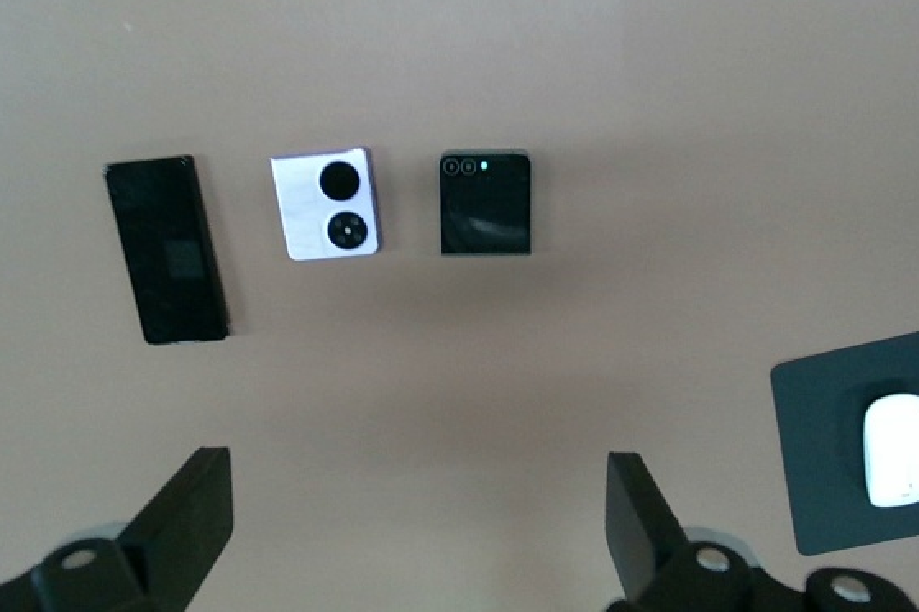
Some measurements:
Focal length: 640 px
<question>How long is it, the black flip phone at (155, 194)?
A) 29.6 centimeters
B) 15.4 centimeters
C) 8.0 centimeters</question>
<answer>B</answer>
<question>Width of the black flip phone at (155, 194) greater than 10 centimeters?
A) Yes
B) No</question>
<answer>B</answer>
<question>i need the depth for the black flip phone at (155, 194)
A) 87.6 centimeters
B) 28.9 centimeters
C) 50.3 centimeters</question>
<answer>C</answer>
